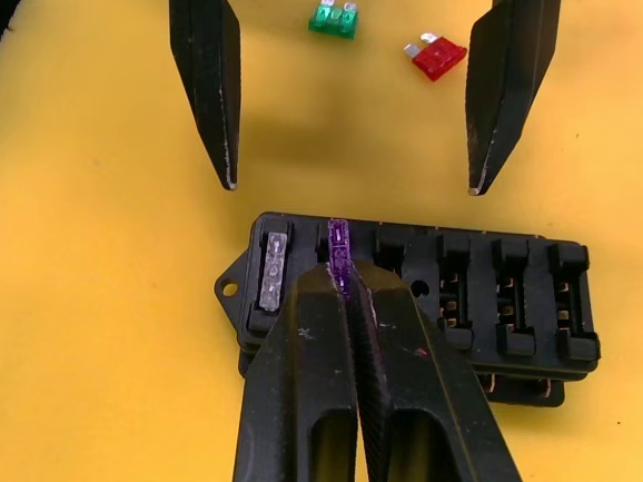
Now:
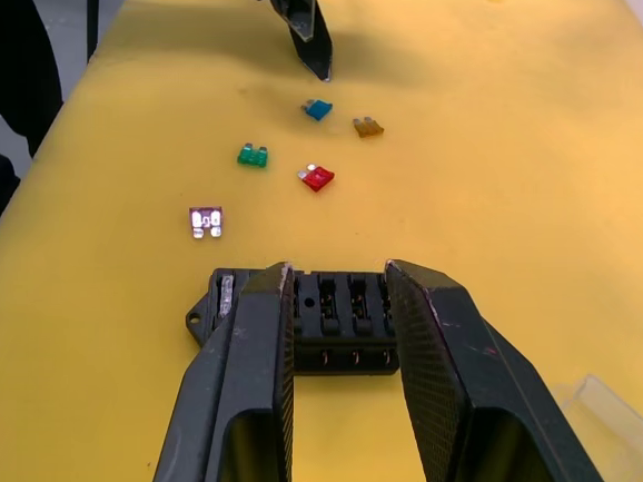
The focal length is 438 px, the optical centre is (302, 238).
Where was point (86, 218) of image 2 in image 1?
[81, 120]
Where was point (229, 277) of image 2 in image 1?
[280, 237]
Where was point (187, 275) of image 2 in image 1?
[223, 215]
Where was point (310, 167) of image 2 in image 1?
[427, 38]
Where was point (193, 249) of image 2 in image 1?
hidden
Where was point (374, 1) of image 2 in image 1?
out of view
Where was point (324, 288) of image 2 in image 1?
[448, 263]
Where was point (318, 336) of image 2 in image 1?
hidden
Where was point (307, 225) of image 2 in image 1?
[417, 137]
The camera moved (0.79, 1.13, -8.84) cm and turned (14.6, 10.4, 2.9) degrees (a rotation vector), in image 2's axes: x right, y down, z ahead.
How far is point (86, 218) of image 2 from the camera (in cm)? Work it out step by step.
In image 1: (81, 120)
Lens distortion: small
With the camera's turn undone = (81, 120) rotated by (-14.6, -10.4, -2.9) degrees = (-24, 242)
Disparity in x = -24 - 86 = -110 px
Pixels from centre = -24 - 302 = -326 px
Depth = (focal length × move right - pixels from centre × move ahead) / disparity = (438 × 0.79 - (-326) × (-8.84)) / (-110) = (346.02 - 2881.84) / (-110) = -2535.82 / (-110) = 23.1 cm
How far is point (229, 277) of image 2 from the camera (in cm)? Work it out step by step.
In image 1: (280, 237)
Lens distortion: small
With the camera's turn undone = (280, 237) rotated by (-14.6, -10.4, -2.9) degrees = (199, 356)
Disparity in y = 356 - 277 = 79 px
Pixels from centre = 356 - 238 = 118 px
Depth = (focal length × move down - pixels from centre × move ahead) / disparity = (438 × 1.13 - 118 × (-8.84)) / 79 = (494.94 - (-1043.12)) / 79 = 1538.06 / 79 = 19.5 cm
